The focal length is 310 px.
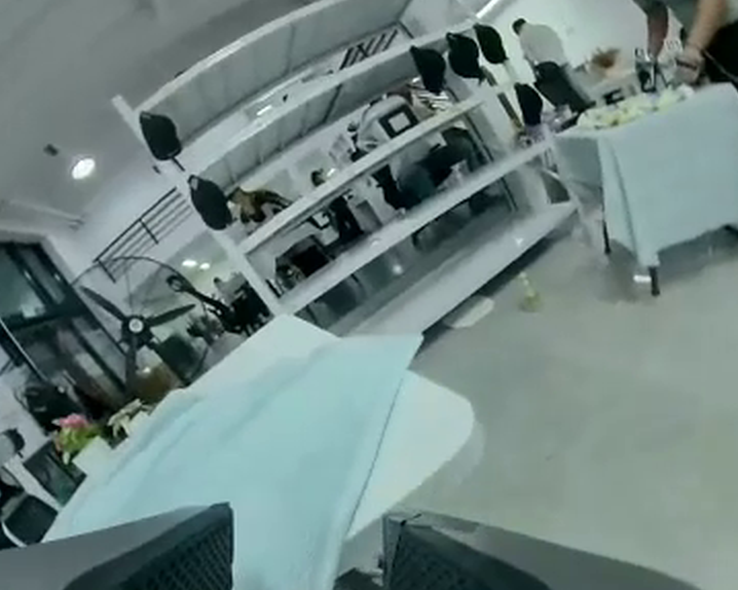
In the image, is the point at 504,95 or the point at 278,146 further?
the point at 504,95

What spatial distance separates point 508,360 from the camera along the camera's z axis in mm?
1278

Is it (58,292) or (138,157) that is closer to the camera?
(58,292)

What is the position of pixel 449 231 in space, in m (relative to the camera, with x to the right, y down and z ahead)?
(0.621, -0.497, 2.465)

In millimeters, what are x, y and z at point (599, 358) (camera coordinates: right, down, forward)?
(843, 192, 1022)

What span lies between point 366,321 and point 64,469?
3.641 metres

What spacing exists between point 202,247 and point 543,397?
23.211 ft

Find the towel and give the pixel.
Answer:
(264, 504)

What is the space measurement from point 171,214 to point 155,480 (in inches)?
295.65

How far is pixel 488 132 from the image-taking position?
2219 millimetres

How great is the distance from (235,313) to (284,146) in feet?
5.075

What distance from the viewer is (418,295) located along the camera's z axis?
201.8cm

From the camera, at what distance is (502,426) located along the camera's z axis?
995 mm

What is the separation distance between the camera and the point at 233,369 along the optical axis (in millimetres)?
541

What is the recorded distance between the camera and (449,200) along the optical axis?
1647mm

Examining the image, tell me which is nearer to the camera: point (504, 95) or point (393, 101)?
point (393, 101)

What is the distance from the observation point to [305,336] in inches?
17.53

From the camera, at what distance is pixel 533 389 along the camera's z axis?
1069 millimetres
